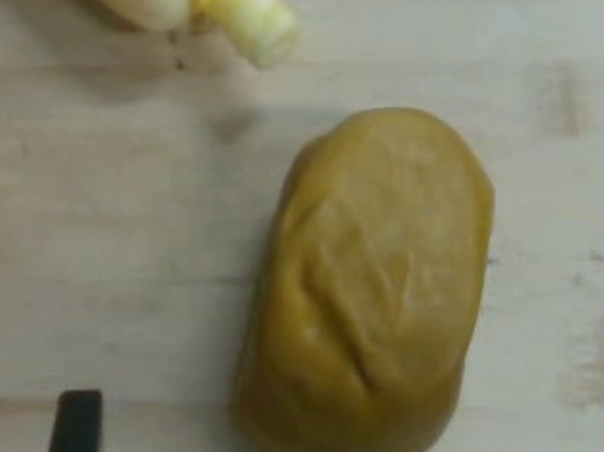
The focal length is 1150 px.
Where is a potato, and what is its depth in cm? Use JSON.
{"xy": [370, 287], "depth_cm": 24.1}
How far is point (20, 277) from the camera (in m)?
0.305
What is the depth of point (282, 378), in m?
0.244
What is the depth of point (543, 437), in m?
0.282
